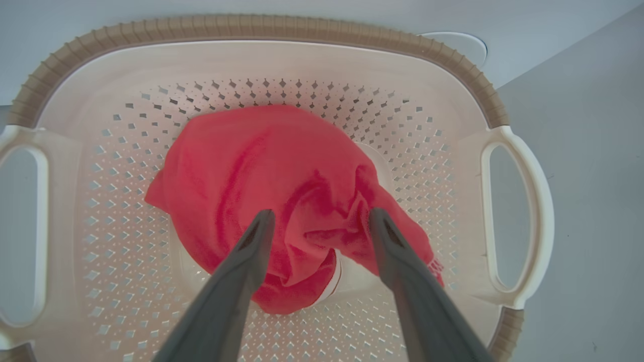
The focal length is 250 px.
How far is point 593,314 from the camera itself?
402mm

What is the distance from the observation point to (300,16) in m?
0.17

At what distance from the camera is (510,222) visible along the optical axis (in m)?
0.37

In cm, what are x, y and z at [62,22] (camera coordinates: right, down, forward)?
(-15.9, -10.6, 13.6)

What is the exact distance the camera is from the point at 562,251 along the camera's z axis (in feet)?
1.29

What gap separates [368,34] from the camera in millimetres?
159

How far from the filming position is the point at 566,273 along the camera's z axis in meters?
0.40

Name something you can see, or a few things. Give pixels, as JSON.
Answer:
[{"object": "basket", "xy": [252, 24]}, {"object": "red garment", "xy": [262, 166]}]

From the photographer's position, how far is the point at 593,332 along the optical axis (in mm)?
401

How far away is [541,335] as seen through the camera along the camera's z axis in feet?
1.25

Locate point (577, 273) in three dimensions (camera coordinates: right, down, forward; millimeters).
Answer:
(436, 134, 399)
